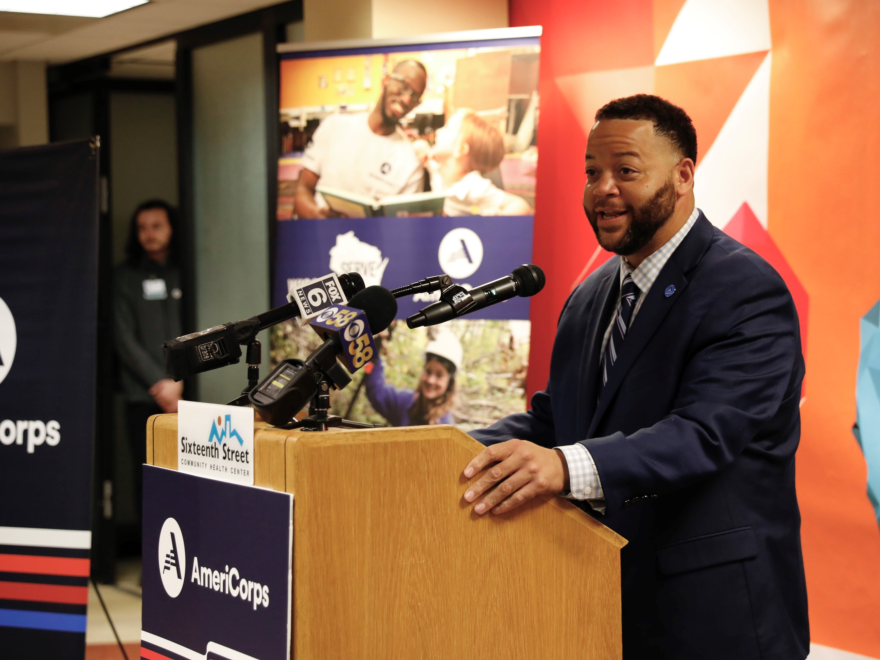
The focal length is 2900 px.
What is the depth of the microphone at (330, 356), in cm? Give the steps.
Opposite edges: (388, 290), (262, 420)
True size across the view ≈ 34.2 cm
Apparent size = √((388 - 262)² + (420 - 290)²) = 181 px
Distance from the camera = focal length × true size / apparent size = 2900 × 34.2 / 181 = 548.0 cm
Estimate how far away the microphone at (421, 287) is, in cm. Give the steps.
Opposite edges: (391, 292), (451, 280)
True size across the view ≈ 12.4 cm
Apparent size = √((451 - 391)² + (292 - 280)²) = 61 px
Distance from the camera = focal length × true size / apparent size = 2900 × 12.4 / 61 = 589.5 cm
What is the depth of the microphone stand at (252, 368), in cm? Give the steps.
Opposite edges: (259, 341), (238, 406)
True size across the view ≈ 13.5 cm
Apparent size = √((259 - 238)² + (406 - 341)²) = 68 px
Distance from the camera = focal length × true size / apparent size = 2900 × 13.5 / 68 = 575.7 cm
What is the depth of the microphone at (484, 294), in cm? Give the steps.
Opposite edges: (407, 318), (545, 275)
True size across the view ≈ 29.1 cm
Apparent size = √((545 - 407)² + (318 - 275)²) = 145 px
Distance from the camera = focal length × true size / apparent size = 2900 × 29.1 / 145 = 582.0 cm
